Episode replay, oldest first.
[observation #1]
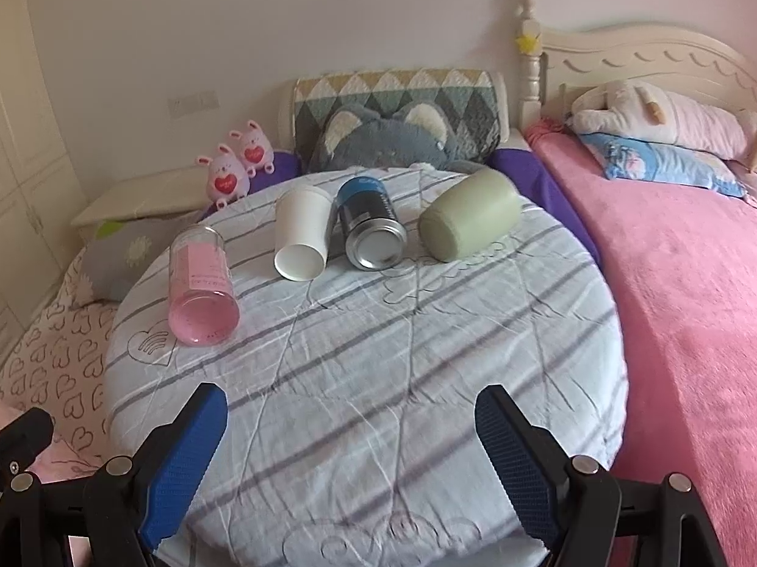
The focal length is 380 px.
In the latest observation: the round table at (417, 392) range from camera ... 27 cm
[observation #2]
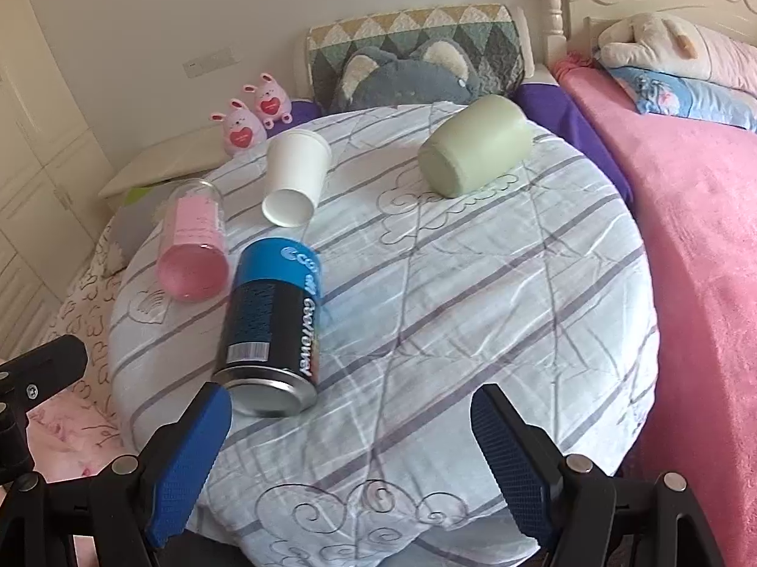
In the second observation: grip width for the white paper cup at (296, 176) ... 6 cm
